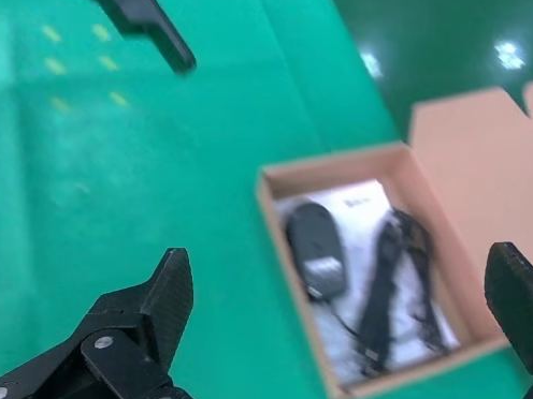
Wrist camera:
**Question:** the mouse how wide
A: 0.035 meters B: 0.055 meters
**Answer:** B

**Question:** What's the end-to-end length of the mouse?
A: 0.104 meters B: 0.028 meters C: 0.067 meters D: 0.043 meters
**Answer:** A

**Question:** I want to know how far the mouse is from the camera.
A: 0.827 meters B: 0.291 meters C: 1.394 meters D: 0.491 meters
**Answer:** D

